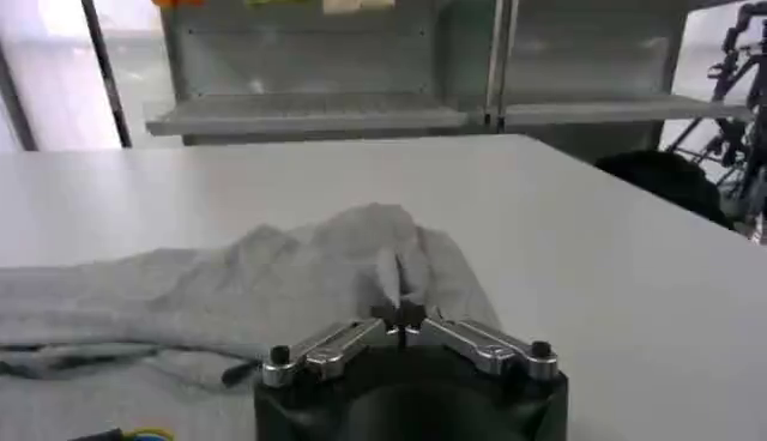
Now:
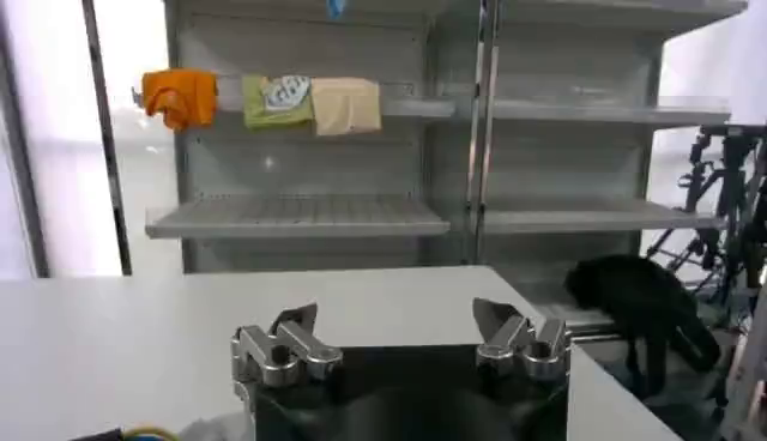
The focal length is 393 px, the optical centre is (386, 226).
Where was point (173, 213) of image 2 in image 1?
[171, 111]
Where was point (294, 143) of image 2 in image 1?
[295, 32]
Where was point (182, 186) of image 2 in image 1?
[178, 84]
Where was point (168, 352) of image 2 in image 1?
[197, 199]
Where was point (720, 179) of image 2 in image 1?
[756, 65]
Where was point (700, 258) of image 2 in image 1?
[720, 156]
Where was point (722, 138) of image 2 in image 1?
[763, 18]
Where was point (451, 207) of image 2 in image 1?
[468, 101]
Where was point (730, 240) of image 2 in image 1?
[758, 132]
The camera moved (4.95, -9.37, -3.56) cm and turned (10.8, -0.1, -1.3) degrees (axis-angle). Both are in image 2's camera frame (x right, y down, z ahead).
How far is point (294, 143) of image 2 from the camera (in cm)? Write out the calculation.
In image 1: (295, 32)
Lens distortion: small
Corrected for the turn = (295, 32) rotated by (-10.8, 0.1, 1.3) degrees = (305, 115)
Disparity in y = 115 - 143 = -28 px
Pixels from centre = 115 - 226 = -111 px
Depth = (focal length * move down - pixels from centre * move ahead) / disparity = (393 * (-9.37) - (-111) * (-3.56)) / (-28) = (-3682.41 - 395.16) / (-28) = -4077.57 / (-28) = 145.6 cm
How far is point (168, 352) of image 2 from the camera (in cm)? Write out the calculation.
In image 1: (197, 199)
Lens distortion: small
Corrected for the turn = (197, 199) rotated by (-10.8, 0.1, 1.3) degrees = (197, 269)
Disparity in y = 269 - 352 = -83 px
Pixels from centre = 269 - 226 = 43 px
Depth = (focal length * move down - pixels from centre * move ahead) / disparity = (393 * (-9.37) - 43 * (-3.56)) / (-83) = (-3682.41 - (-153.08)) / (-83) = -3529.33 / (-83) = 42.5 cm
